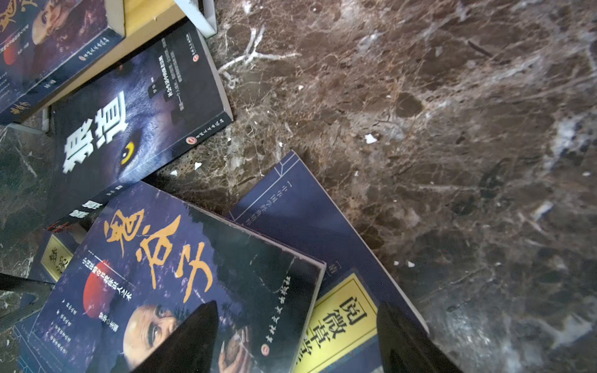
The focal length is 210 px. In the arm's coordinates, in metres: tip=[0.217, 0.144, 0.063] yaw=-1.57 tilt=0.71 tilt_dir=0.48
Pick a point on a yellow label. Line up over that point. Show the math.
Yellow label: at (339, 322)
Where the gripper would land: (309, 296)
Error right in the image ≈ 0.014 m
Error up in the image ≈ -0.013 m
Image right, in the arm's axes = (cos(yaw), sin(yaw)) = (cos(-1.57), sin(-1.57)) = (0.001, -1.000)
Image up, in the arm's axes = (-sin(yaw), cos(yaw)) = (1.000, 0.001)
Move = error right · image right + error up · image up = 0.014 · (0.001, -1.000) + (-0.013) · (1.000, 0.001) = (-0.013, -0.014) m
New position = tip + move = (0.217, 0.144) + (-0.013, -0.014) = (0.204, 0.130) m
Length of the move = √((-0.013)² + (-0.014)²) = 0.019 m
Already lined up (within 0.02 m)? 0.019 < 0.02, so yes
